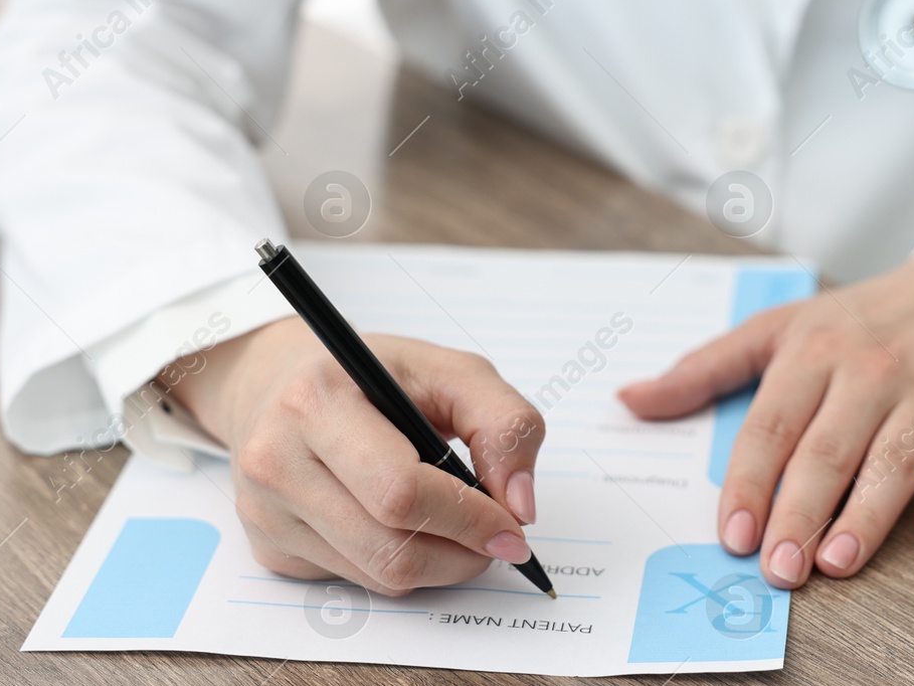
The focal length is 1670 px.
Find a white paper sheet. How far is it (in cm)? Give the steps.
Position in the image: (584, 488)
Opposite edges: (37, 623), (809, 288)
Size in pixels = sqrt((809 - 37)^2 + (623 - 288)^2) = 842 px
True size: about 24.6 cm
Depth = focal length * true size / size in pixels = 1670 * 24.6 / 842 = 48.8 cm
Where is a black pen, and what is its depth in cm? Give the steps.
Position in the image: (374, 376)
Opposite edges: (261, 241), (554, 598)
Size in pixels = sqrt((554 - 261)^2 + (598 - 241)^2) = 462 px
True size: about 12.3 cm
Depth = focal length * true size / size in pixels = 1670 * 12.3 / 462 = 44.5 cm
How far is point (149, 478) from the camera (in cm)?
51.6
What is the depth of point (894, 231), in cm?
74.9
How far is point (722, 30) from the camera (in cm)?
69.7
